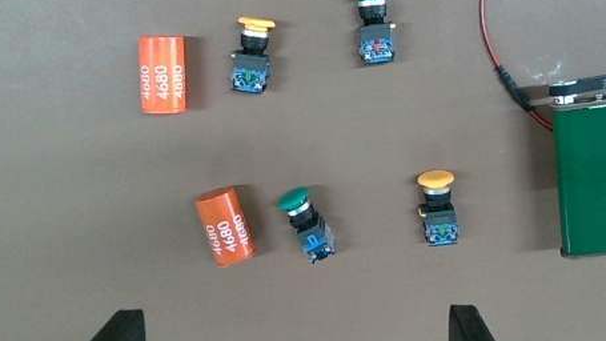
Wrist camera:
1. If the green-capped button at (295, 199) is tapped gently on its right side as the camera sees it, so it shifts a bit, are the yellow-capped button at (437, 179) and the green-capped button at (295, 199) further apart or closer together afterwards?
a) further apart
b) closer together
a
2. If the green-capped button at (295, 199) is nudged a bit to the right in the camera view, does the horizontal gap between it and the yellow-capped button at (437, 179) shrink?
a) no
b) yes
b
